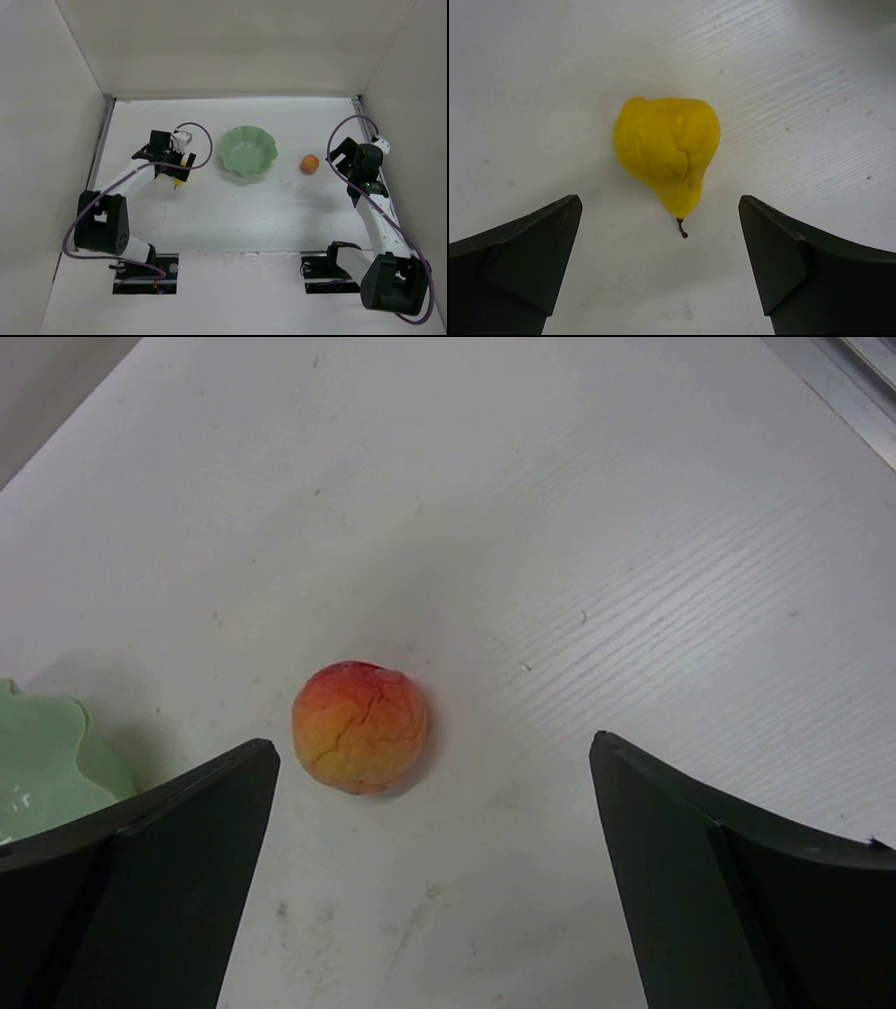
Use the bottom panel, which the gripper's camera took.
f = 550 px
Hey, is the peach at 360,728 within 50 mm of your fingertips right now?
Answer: no
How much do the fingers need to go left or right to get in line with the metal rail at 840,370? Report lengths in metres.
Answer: 0.186 m to the right.
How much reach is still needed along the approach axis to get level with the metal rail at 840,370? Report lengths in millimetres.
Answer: That'd be 187 mm.
